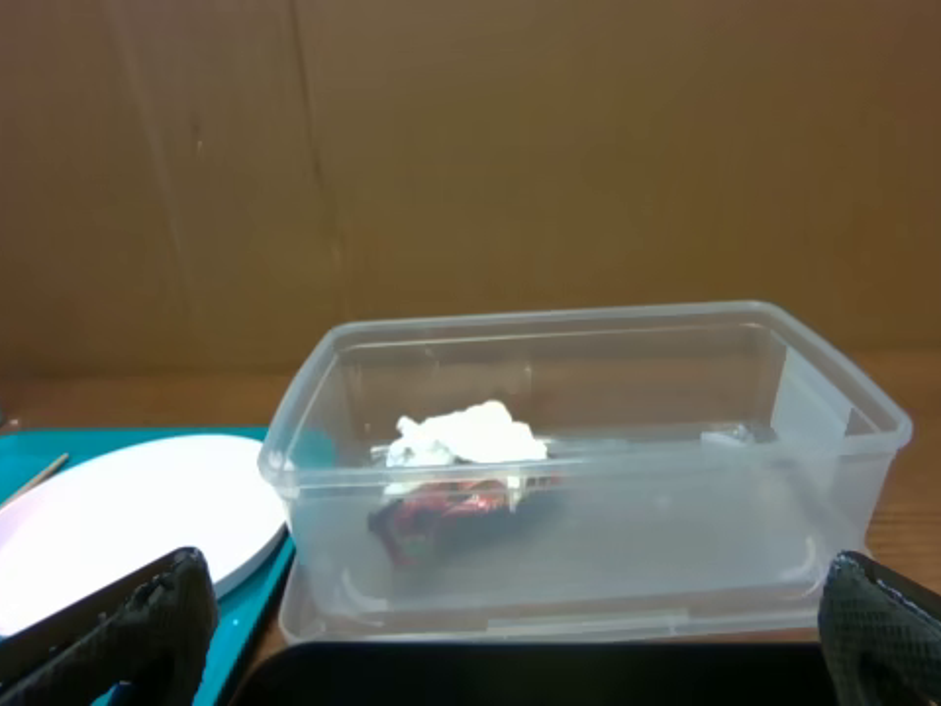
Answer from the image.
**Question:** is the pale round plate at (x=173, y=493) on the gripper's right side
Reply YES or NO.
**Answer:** NO

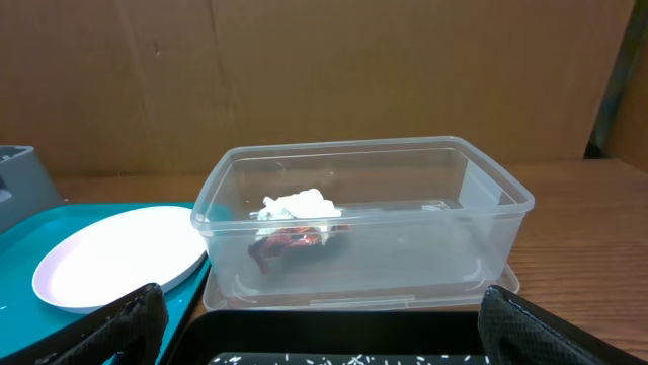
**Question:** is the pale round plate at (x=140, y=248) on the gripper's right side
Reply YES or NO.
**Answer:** NO

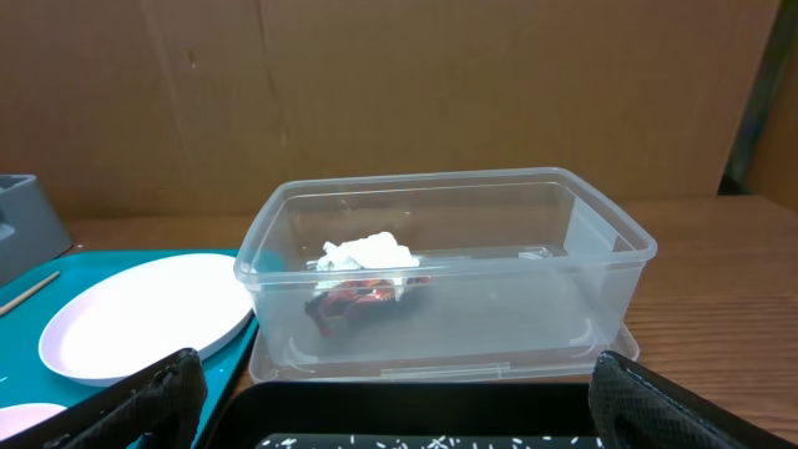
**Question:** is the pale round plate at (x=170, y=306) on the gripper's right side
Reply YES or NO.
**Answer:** NO

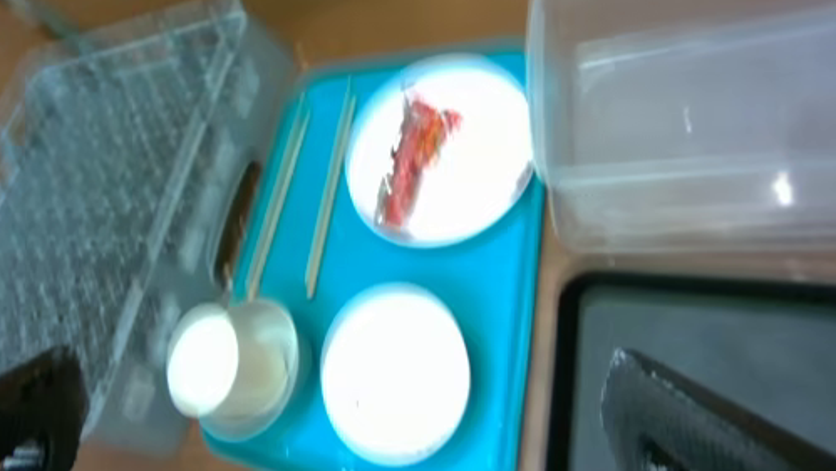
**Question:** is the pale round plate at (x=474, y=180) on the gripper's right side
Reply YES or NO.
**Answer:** YES

